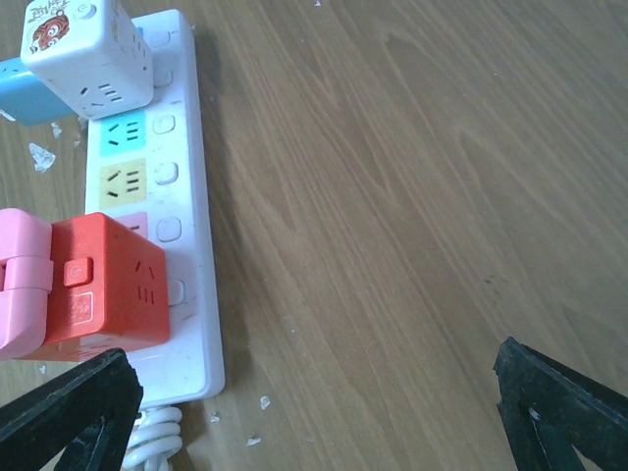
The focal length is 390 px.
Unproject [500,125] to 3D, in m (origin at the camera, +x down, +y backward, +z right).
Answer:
(-0.082, -0.280, 0.136)

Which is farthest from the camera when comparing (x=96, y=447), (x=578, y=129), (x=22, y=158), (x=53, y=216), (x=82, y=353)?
(x=22, y=158)

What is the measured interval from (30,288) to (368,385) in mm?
180

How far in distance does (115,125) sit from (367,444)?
274 mm

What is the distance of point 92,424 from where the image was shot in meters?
0.079

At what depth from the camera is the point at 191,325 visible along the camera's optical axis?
221 mm

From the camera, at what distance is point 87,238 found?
17.9cm

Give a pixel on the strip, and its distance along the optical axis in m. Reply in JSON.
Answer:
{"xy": [199, 339], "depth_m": 0.218}

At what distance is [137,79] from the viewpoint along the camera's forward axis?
258 mm

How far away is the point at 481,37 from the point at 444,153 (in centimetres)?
11.4

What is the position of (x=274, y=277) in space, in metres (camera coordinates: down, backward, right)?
(0.027, -0.259, -0.028)

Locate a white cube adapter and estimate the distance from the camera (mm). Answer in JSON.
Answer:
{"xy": [88, 54], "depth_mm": 227}

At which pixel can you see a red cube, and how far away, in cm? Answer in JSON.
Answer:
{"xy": [108, 285], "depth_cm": 17.1}

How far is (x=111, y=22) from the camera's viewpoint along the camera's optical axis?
0.771ft

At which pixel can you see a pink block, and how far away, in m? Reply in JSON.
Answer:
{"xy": [22, 285], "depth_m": 0.158}

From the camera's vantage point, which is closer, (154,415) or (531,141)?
(154,415)

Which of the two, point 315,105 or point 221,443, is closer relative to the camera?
point 221,443

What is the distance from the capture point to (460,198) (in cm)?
26.4

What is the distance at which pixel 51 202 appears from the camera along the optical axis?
29.8cm

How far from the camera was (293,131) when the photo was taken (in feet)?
0.973

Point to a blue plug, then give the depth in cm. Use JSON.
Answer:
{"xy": [34, 88], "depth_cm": 25.0}

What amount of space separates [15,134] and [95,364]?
1.124ft
